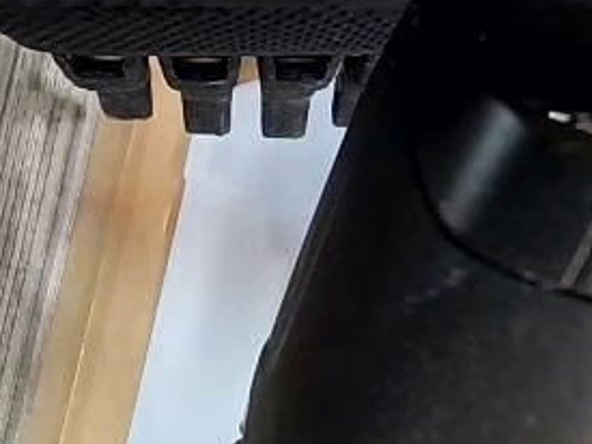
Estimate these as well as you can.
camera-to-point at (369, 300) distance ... 65 millimeters
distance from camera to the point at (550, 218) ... 57 millimeters
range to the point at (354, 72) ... 141 millimeters
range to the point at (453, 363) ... 64 millimeters
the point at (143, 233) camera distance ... 479 millimeters
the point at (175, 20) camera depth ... 91 millimeters
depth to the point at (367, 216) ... 63 millimeters
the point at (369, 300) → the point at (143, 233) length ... 431 millimeters
